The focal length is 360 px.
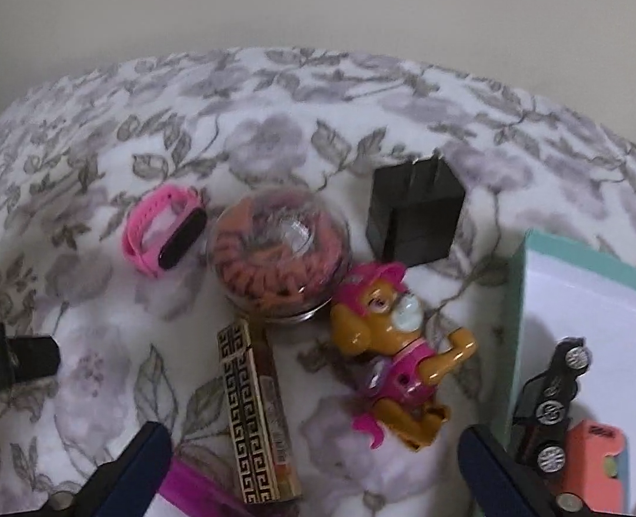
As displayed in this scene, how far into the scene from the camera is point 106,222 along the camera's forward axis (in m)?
0.23

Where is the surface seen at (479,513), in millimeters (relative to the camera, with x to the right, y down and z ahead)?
(60, 90, 98)

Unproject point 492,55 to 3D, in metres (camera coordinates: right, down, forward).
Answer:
(0.172, -0.212, 0.293)

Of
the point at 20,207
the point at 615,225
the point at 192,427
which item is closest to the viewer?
the point at 192,427

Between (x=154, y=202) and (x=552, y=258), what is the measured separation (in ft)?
0.79

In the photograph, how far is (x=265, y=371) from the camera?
0.14 meters

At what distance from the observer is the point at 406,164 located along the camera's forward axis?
0.530 ft

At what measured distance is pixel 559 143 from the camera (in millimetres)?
249

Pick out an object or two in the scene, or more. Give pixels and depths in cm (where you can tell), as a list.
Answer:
- purple bar [229,513]: 11.6 cm
- toy dog [394,345]: 13.5 cm
- teal-rimmed white box [518,330]: 13.0 cm
- black toy car [550,398]: 11.3 cm
- round clear case [279,254]
- pink watch [162,236]

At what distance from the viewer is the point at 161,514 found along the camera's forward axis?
4.81 inches

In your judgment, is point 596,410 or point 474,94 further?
point 474,94

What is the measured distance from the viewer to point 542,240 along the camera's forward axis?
16.0 centimetres

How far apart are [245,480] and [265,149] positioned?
211 millimetres

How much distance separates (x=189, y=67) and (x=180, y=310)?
0.33 m

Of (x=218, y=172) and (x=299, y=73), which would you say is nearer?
(x=218, y=172)

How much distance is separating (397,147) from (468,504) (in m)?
0.22

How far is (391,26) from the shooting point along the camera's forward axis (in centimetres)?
31.4

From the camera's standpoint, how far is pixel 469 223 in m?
0.20
